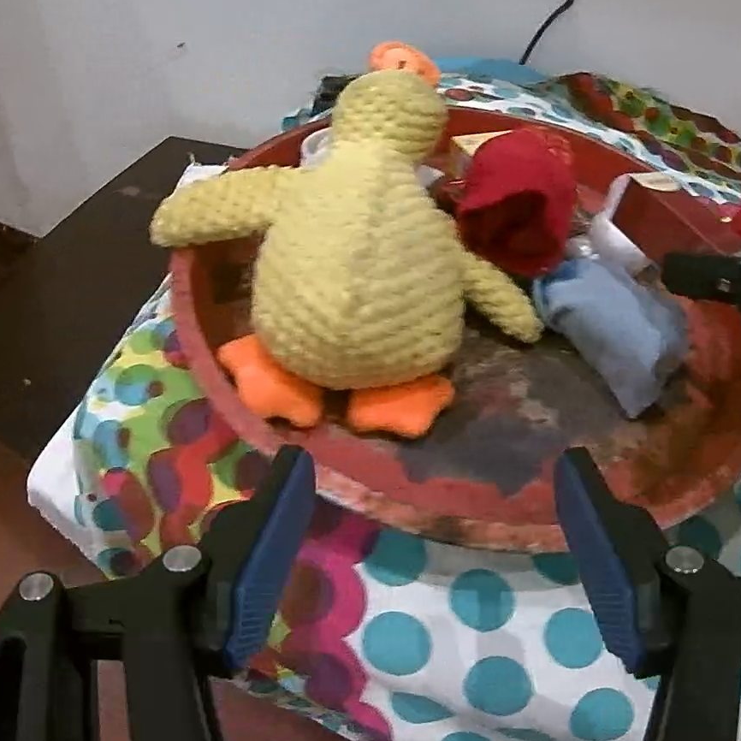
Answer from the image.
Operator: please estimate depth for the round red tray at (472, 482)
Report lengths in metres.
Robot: roughly 0.205 metres
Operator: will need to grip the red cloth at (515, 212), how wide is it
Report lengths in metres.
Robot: roughly 0.056 metres
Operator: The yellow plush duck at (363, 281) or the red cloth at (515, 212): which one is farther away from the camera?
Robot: the red cloth
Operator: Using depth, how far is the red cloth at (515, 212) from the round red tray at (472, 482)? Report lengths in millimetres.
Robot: roughly 130 millimetres
